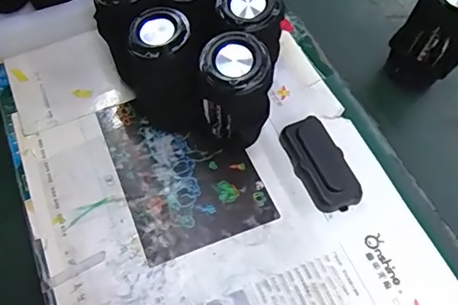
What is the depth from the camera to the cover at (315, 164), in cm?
51.3
